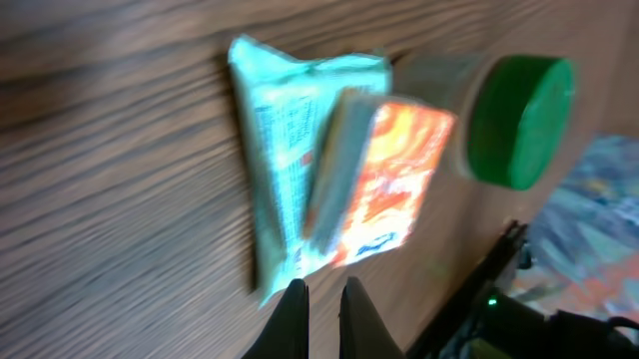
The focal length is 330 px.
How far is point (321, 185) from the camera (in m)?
0.140
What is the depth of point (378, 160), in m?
0.126
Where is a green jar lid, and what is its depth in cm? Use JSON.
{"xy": [526, 93], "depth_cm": 13.9}
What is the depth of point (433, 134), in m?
0.134
